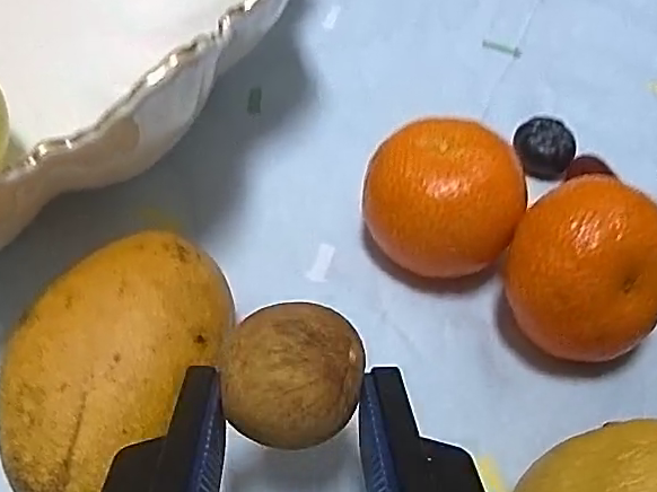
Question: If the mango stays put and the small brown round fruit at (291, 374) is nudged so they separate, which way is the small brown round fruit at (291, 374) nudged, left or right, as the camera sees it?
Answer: right

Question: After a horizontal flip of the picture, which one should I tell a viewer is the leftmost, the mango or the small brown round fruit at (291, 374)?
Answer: the small brown round fruit

